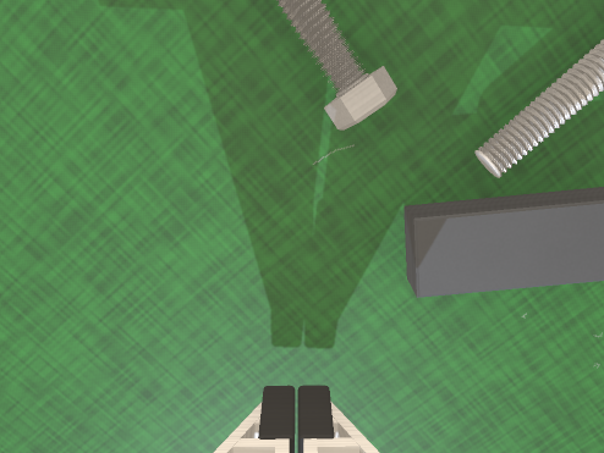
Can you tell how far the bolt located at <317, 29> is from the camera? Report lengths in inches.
5.1 inches

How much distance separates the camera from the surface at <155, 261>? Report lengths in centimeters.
15.6 centimeters

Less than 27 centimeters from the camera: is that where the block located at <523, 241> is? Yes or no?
Yes

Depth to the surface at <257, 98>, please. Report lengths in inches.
5.7 inches

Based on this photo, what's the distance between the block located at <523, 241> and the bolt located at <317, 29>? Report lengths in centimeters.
7.4 centimeters

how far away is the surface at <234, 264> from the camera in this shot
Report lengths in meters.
0.156 meters

